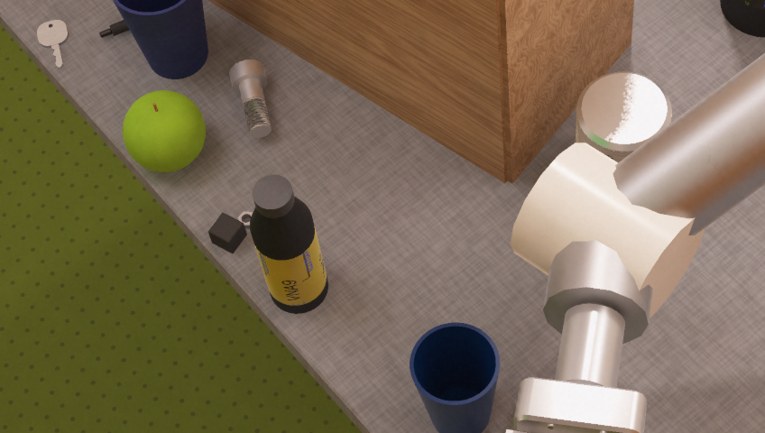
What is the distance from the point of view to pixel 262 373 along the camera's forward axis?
2401mm

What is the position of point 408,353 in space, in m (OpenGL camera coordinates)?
(0.020, -0.109, -1.367)

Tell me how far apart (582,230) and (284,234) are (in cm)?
23.6

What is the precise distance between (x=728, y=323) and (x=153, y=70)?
54.8 centimetres

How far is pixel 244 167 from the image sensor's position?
57.75 inches

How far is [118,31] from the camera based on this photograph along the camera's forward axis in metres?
1.542

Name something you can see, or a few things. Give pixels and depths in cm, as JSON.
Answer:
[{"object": "plug", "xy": [115, 29], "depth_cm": 154.0}, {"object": "bolt", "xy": [252, 95], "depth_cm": 147.3}]

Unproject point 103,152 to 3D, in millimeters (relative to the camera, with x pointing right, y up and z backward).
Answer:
(-425, 98, -2608)

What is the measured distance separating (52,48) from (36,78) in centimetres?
117.2

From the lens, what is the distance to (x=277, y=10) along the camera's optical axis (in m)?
1.476

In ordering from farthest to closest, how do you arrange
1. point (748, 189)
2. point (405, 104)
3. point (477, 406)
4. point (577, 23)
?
point (405, 104)
point (577, 23)
point (477, 406)
point (748, 189)

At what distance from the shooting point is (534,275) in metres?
1.392

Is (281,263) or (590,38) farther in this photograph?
(590,38)

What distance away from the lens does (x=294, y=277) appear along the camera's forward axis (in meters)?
1.339

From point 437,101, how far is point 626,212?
0.269 m

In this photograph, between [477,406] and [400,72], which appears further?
[400,72]

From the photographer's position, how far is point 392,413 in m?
1.342

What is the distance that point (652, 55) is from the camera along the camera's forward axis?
4.880 ft
